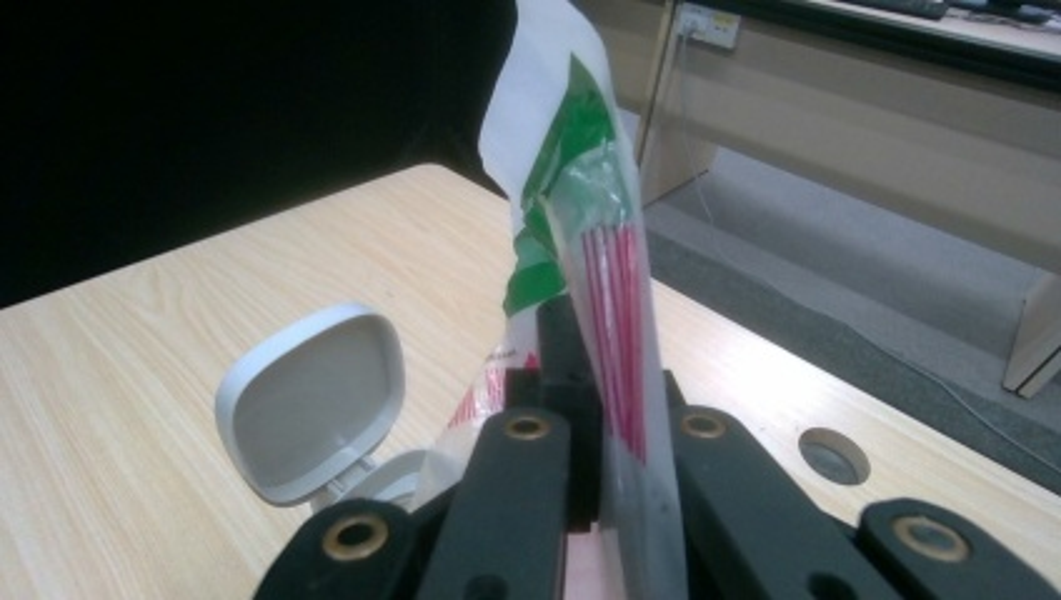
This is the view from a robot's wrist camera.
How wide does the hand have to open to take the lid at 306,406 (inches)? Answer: around 2.9 in
